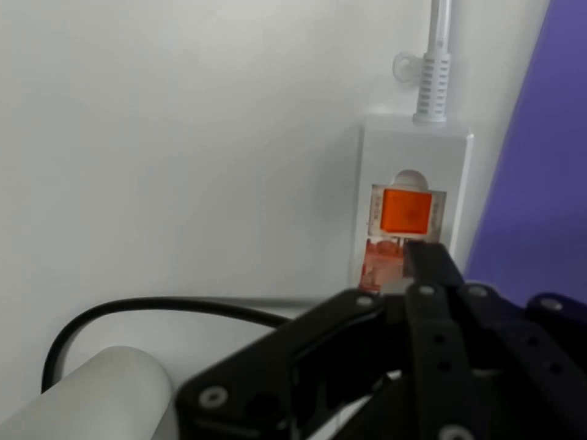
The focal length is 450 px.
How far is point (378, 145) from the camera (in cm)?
19.3
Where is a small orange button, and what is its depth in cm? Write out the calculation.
Position in the image: (405, 203)
Edges: (383, 210), (429, 214)
Apparent size = sqrt((429 - 383)**2 + (214 - 210)**2) = 46 px
Actual size ~ 2.1 cm
Depth = focal length * actual size / apparent size = 450 * 2.1 / 46 = 20.5 cm
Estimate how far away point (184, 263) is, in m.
0.272
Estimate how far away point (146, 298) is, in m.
0.283
